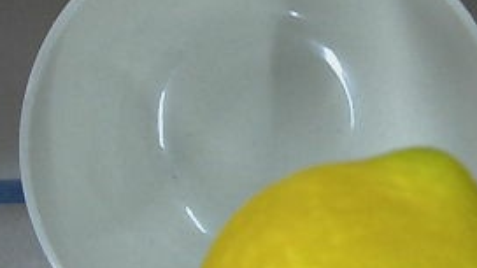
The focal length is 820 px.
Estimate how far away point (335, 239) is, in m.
0.147
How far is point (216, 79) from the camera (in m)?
0.319
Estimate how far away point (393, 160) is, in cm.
17.3
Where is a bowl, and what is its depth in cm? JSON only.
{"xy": [248, 48], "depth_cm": 31.6}
